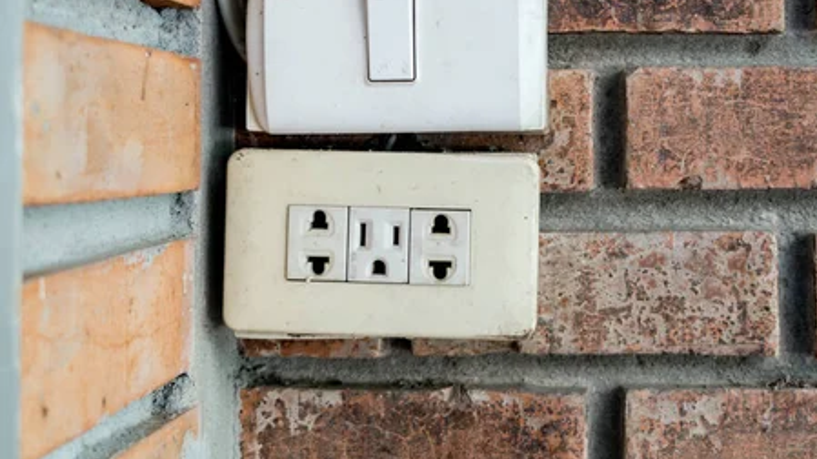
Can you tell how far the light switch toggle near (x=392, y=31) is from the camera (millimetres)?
~564 mm.
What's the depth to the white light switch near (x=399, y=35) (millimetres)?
~564 mm.
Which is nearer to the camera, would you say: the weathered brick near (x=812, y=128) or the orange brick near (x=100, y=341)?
The orange brick.
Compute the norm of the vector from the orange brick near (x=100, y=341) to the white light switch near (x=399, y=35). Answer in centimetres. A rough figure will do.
~16 cm.
